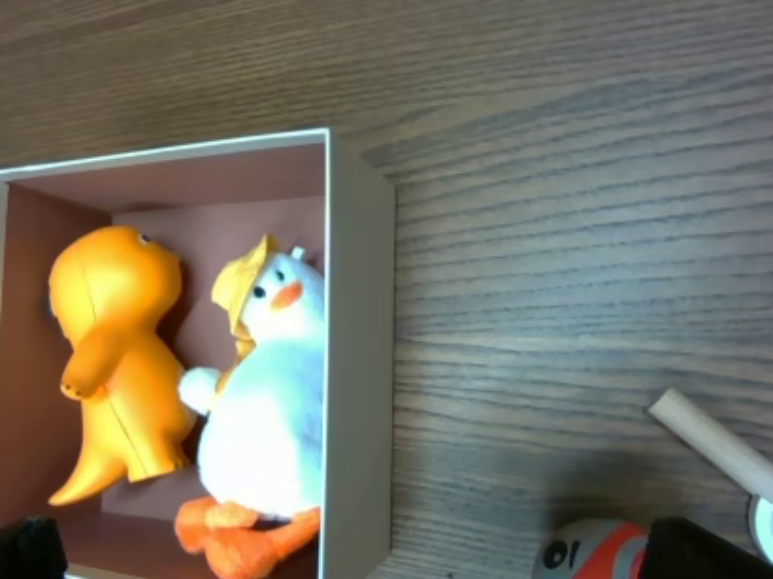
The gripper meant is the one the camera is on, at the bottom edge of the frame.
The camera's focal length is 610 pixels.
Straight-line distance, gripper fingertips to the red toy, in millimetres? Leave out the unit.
174
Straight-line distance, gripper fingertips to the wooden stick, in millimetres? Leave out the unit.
216
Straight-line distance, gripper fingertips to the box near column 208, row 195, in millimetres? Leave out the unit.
276
